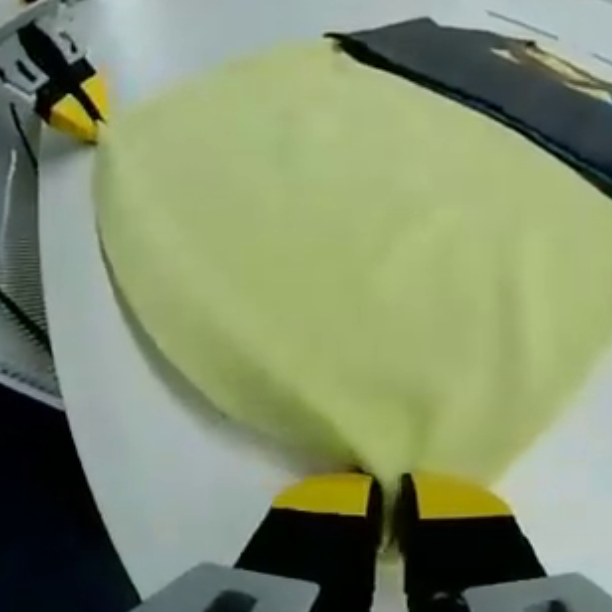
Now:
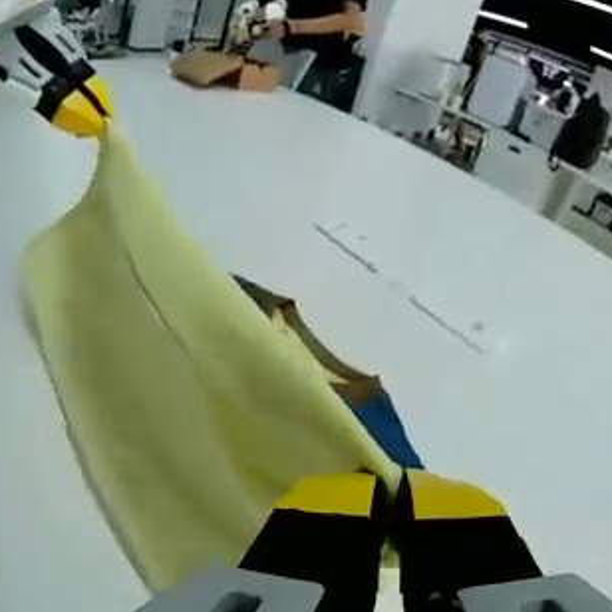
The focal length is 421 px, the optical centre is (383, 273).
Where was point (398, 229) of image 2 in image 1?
[557, 20]
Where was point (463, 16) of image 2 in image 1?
out of view
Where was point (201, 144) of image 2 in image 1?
out of view
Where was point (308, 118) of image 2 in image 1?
out of view
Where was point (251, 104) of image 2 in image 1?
out of view
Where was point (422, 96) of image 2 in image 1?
out of view
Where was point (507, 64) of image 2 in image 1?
out of view
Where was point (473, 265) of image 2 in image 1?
out of view
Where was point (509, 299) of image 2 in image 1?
out of view
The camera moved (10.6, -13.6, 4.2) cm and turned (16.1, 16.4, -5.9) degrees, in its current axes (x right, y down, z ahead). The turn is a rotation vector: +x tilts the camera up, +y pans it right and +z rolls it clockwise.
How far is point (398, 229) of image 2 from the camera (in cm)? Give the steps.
In image 1: (557, 20)
Lens distortion: too large to triangulate
Depth by eye ≈ 62.6 cm
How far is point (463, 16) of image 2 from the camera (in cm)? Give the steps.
In image 1: out of view, so can't triangulate
Depth by eye ≈ 265.3 cm
